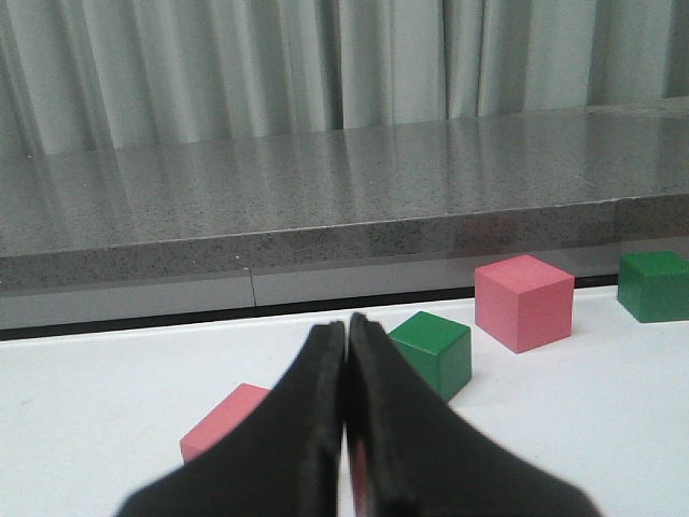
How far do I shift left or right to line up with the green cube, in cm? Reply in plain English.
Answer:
6.8 centimetres to the right to line up with the green cube.
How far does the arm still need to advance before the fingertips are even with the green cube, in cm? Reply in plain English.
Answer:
Something like 23.6 centimetres.
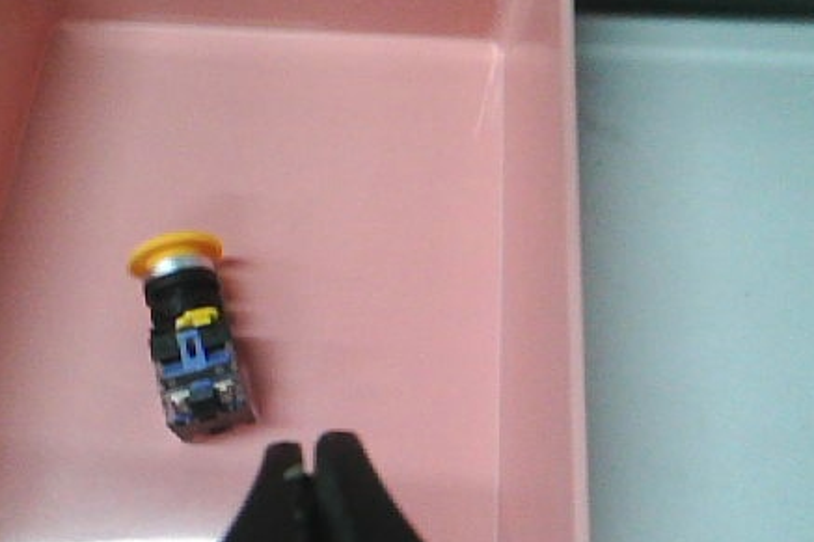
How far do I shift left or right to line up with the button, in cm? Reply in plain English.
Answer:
4.5 centimetres to the left to line up with the button.
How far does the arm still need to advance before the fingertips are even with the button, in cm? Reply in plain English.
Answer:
Something like 20.3 centimetres.
